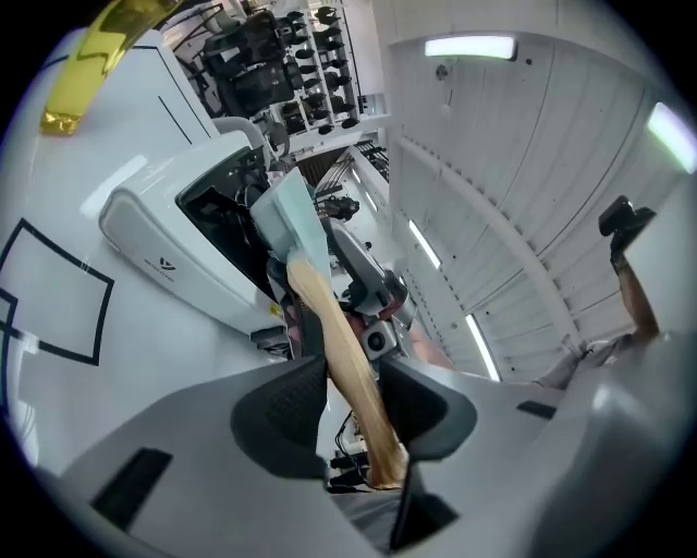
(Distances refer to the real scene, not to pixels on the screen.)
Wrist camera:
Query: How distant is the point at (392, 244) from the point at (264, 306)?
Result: Approximately 505.9 centimeters.
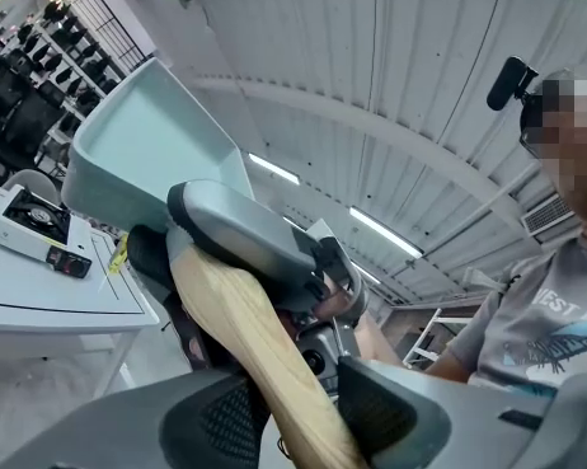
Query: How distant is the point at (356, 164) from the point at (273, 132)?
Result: Approximately 159.0 centimeters.
